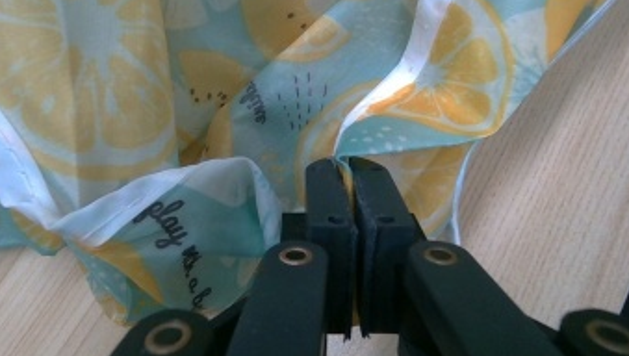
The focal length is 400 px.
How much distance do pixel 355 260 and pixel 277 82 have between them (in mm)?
79

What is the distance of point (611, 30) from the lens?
0.471ft

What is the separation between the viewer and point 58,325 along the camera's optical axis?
14.2 cm

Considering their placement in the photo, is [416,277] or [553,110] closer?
[416,277]

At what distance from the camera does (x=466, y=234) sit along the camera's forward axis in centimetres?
12.8

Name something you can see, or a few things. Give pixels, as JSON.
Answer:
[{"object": "cloth", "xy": [93, 86]}]

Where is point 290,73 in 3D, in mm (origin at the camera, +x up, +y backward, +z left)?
(36, -138, 8)

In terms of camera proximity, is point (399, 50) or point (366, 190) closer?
point (366, 190)

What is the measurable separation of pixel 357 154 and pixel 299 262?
4.3 centimetres

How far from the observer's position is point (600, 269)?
0.121m

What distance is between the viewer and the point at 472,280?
0.204 ft

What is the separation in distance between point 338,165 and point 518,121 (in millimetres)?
76

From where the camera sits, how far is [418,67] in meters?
0.136

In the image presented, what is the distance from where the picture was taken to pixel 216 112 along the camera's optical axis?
0.147 m

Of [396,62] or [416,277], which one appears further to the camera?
[396,62]

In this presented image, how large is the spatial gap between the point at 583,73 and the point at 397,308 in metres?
0.116

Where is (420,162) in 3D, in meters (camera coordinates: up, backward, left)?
(0.005, -0.116, -0.030)

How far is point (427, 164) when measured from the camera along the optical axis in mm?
117
